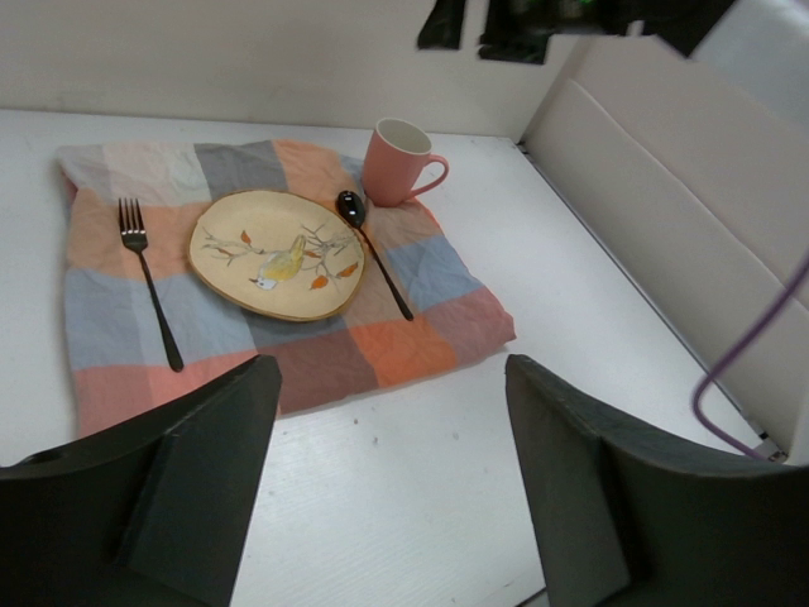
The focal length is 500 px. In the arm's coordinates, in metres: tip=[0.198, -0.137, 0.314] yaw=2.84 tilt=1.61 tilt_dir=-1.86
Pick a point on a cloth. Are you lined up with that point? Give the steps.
Cloth: pixel (367, 348)
Spot straight below the gripper: (260, 590)
Offset right in the picture ≈ 0.067 m
Offset up in the picture ≈ 0.237 m
Picture right, in the arm's axes = (cos(yaw), sin(yaw)) = (cos(2.84), sin(2.84)) = (-0.955, 0.297)
Picture up, in the arm's axes = (-sin(yaw), cos(yaw)) = (-0.297, -0.955)
Move = offset right × picture right + offset up × picture up = 0.067 × (-0.955, 0.297) + 0.237 × (-0.297, -0.955) = (-0.134, -0.206) m
Goal = tip + move = (0.198, -0.137) + (-0.134, -0.206) = (0.064, -0.343) m
Length of the move = √((-0.134)² + (-0.206)²) = 0.246 m
Lined up (within 0.02 m)? 0.246 ≥ 0.02, so no
